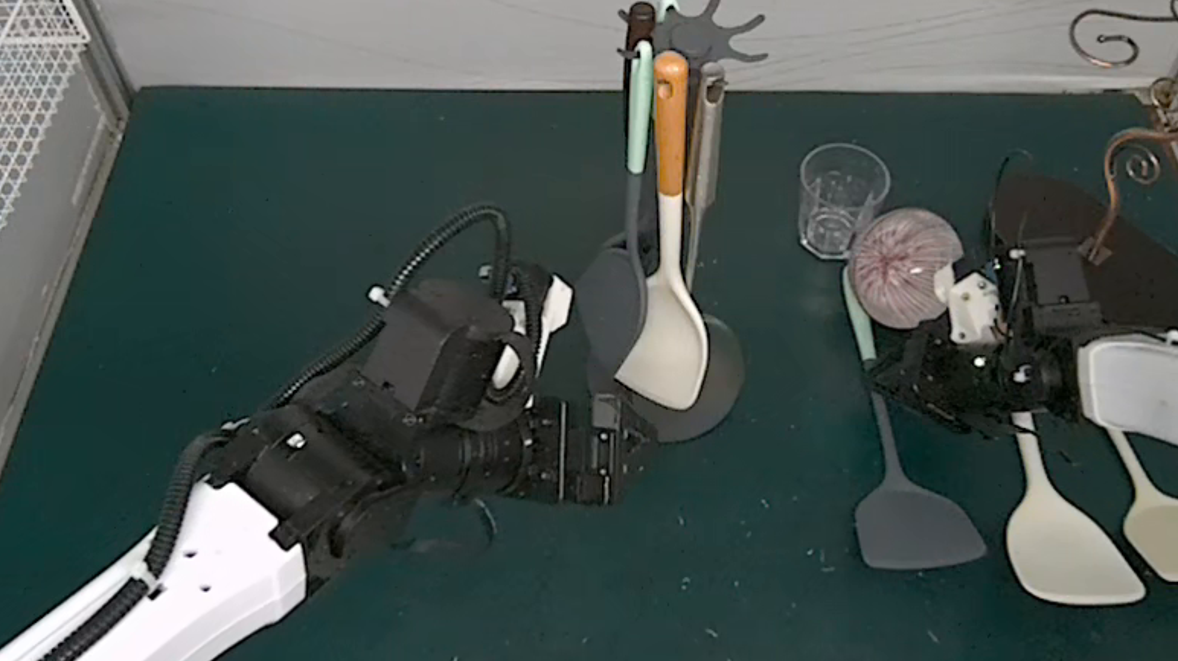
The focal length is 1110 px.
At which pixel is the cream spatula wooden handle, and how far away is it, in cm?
(1056, 550), 88.7 cm
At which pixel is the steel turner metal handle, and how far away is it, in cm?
(707, 99), 70.4 cm
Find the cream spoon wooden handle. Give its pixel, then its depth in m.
(669, 367), 0.895 m
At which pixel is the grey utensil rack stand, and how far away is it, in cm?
(701, 37), 71.5 cm
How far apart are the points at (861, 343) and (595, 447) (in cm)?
42.4
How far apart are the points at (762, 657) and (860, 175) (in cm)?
46.0
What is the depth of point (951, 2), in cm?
121.1
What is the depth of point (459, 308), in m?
0.606
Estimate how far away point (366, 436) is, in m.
0.591
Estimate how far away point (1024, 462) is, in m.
0.949
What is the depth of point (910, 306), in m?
1.064
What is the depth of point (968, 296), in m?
0.941
